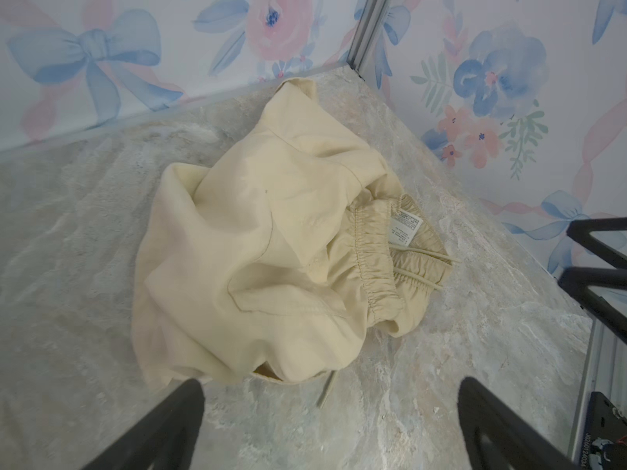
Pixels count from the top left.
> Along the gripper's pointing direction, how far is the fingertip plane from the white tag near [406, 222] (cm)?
About 29.2 centimeters.
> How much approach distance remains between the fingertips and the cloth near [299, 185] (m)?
About 0.219 meters.
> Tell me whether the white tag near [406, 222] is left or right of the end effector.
Right.
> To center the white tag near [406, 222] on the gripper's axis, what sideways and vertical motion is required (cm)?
11.3 centimeters right, 6.5 centimeters down.
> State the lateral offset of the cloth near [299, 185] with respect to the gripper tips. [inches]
1.3 inches left.
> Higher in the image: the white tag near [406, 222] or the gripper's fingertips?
The white tag near [406, 222].
